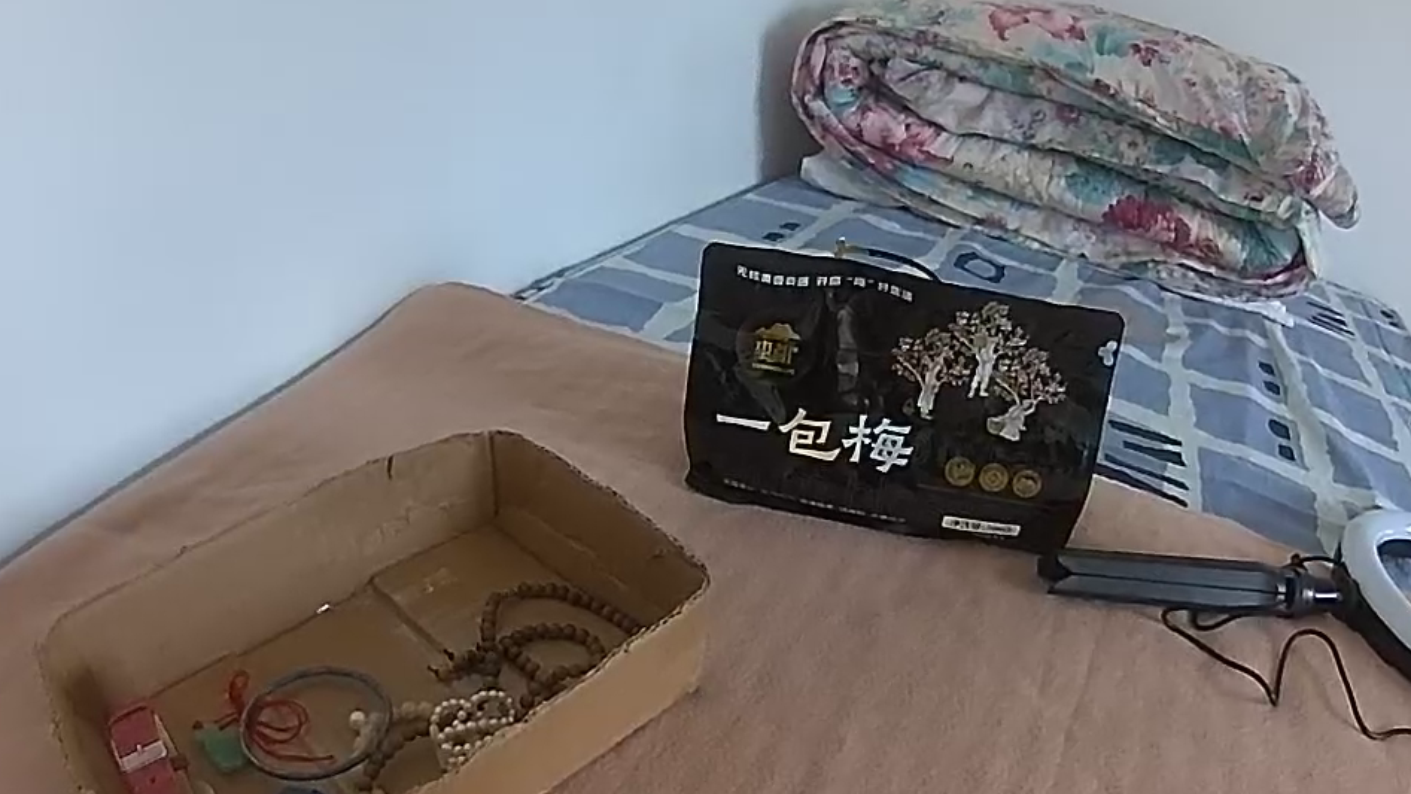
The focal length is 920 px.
direction to move the black snack bag at [850, 391] to reach the cardboard box at [370, 572], left or right: left
In image terms, the vertical direction the cardboard box at [370, 572] must move to reach the black snack bag at [850, 391] is up.
